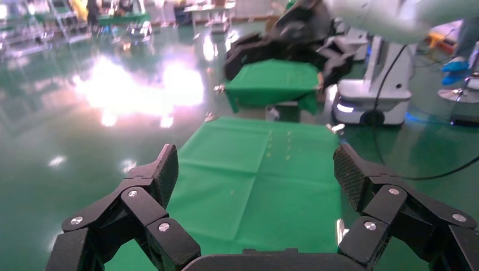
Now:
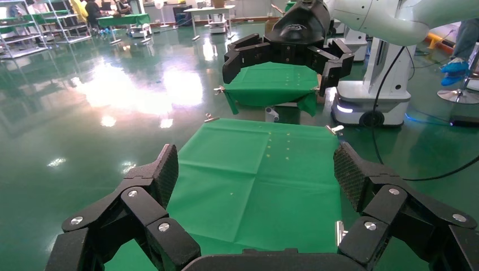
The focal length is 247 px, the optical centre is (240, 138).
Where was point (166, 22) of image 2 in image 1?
[166, 21]
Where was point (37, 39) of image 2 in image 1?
[37, 38]
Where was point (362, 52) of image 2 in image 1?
[362, 51]
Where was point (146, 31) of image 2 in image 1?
[146, 31]
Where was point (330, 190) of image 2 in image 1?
[330, 189]
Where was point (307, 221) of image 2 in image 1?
[307, 219]
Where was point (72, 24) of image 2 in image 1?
[71, 23]
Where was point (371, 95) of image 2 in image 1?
[371, 94]
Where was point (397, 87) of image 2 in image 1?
[398, 86]
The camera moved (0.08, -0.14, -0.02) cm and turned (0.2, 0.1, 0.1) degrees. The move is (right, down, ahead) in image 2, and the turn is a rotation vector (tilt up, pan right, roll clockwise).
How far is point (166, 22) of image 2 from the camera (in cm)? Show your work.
In image 1: (166, 21)
Lens distortion: small
With the camera's turn undone = (166, 21) rotated by (-0.2, -0.1, -0.1) degrees = (165, 22)
Shift in x = 165 - 166 = -1 px, too small to triangulate
Depth by eye ~ 638.8 cm
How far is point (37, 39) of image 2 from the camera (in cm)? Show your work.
In image 1: (37, 38)
Lens distortion: small
With the camera's turn undone = (37, 38) rotated by (-0.2, -0.1, -0.1) degrees = (36, 39)
Shift in x = 36 - 37 = -1 px, too small to triangulate
Depth by eye ~ 534.4 cm
